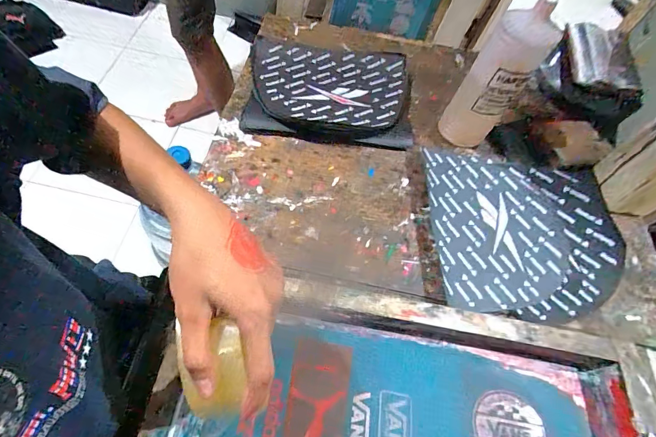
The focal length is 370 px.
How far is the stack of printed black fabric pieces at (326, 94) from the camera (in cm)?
68.7
